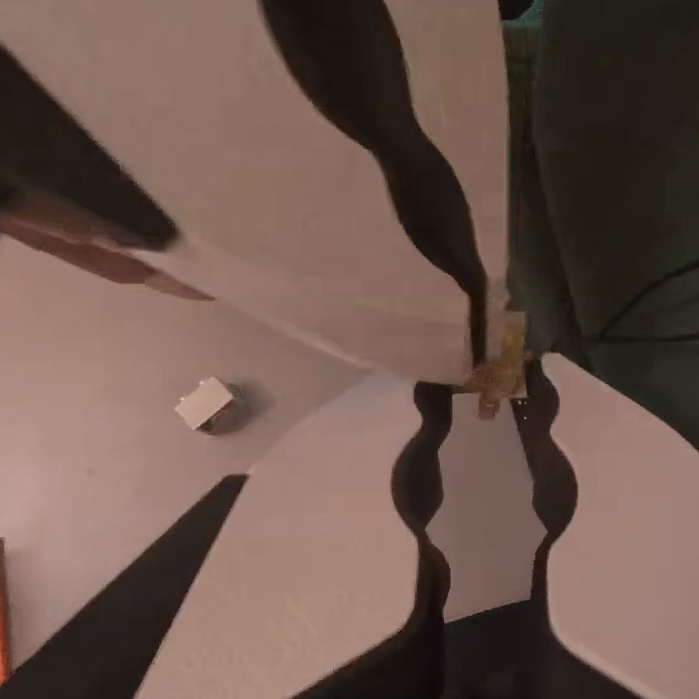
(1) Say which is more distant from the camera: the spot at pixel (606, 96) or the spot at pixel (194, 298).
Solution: the spot at pixel (194, 298)
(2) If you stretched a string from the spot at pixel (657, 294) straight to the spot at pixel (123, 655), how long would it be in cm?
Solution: 15.3 cm
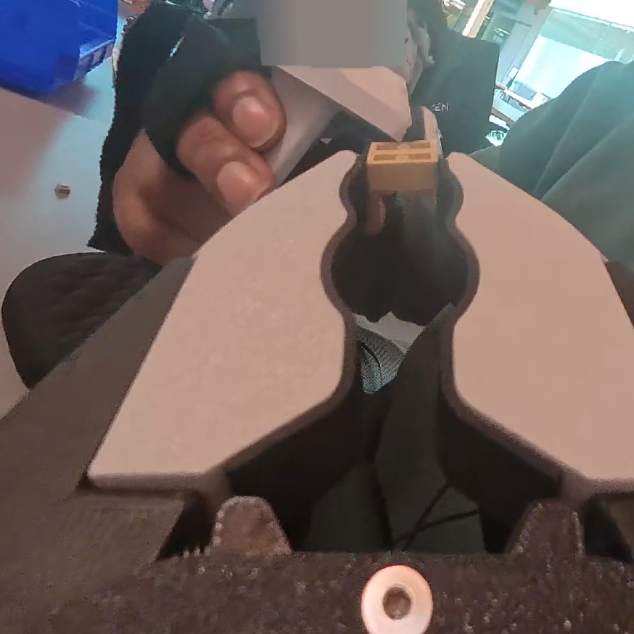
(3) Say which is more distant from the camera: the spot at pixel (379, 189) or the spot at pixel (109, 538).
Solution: the spot at pixel (379, 189)
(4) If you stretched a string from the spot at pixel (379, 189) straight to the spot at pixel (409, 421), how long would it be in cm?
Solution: 18.5 cm
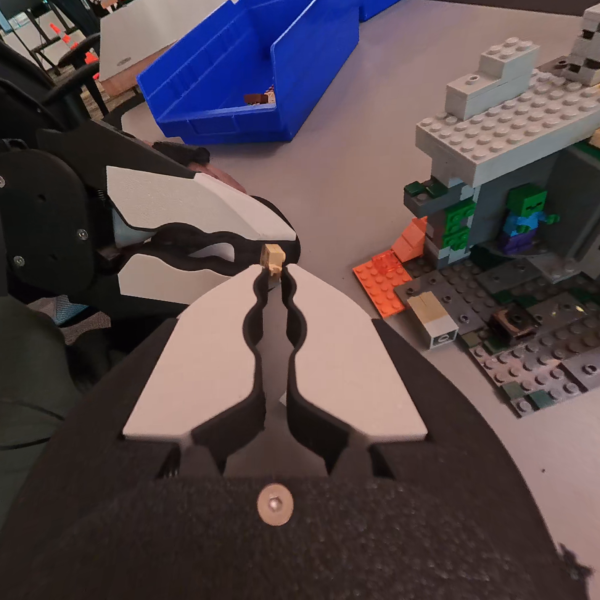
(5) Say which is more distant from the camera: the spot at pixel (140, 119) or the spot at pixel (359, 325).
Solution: the spot at pixel (140, 119)
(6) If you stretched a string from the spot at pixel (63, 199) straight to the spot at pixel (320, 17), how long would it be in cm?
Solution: 38.2 cm
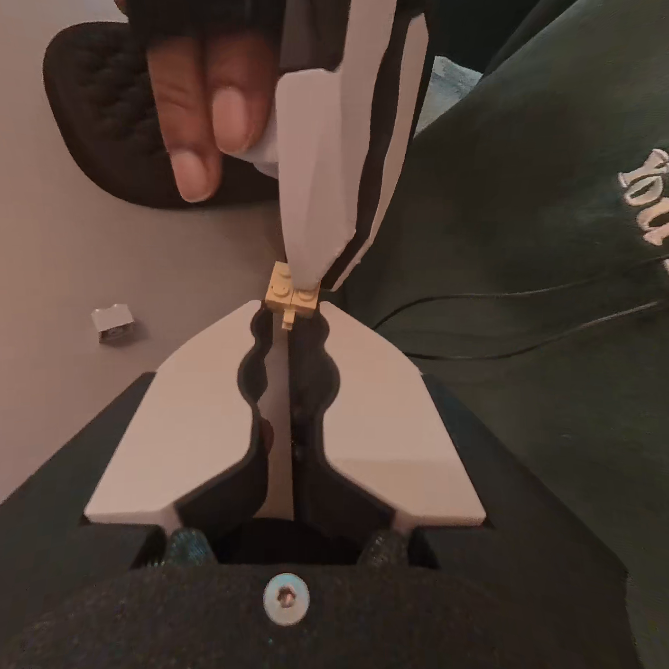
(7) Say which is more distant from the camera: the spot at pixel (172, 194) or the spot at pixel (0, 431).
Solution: the spot at pixel (172, 194)
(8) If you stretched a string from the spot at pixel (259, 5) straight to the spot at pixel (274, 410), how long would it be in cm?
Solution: 17.3 cm
